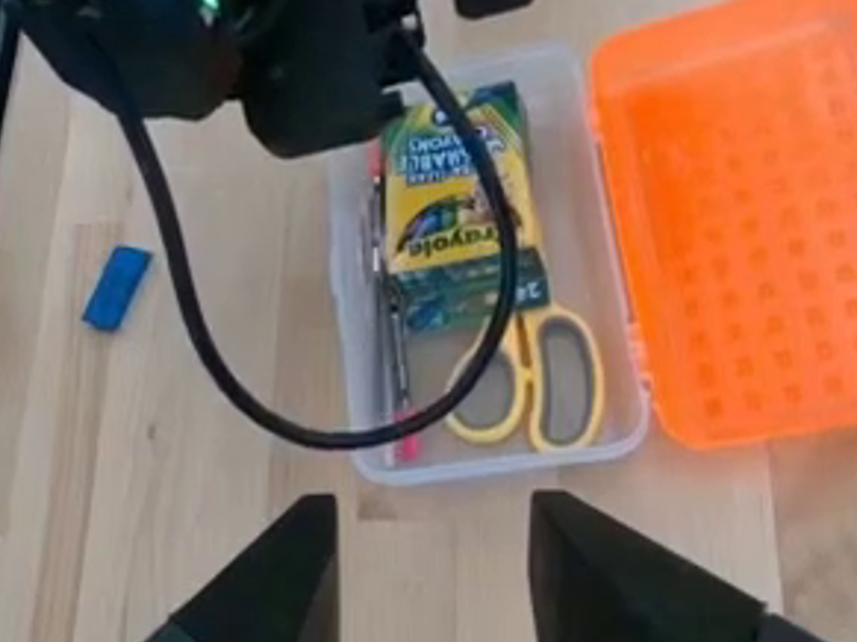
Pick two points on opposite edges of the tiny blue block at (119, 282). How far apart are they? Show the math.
Physical span ≈ 4.8 cm
Opposite edges: (99, 327), (134, 249)
Span in pixels = √((134 − 99)² + (327 − 249)²) = 85 px
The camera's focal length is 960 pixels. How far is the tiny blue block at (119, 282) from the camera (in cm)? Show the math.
Depth = focal length × physical span ÷ span in pixels = 960 × 4.8 ÷ 85 = 54.2 cm
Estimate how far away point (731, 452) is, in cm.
43.0
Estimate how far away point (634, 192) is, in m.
0.475
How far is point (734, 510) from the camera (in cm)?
42.1
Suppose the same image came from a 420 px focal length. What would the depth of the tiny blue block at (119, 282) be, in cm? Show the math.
Depth = focal length × physical span ÷ span in pixels = 420 × 4.8 ÷ 85 = 23.7 cm
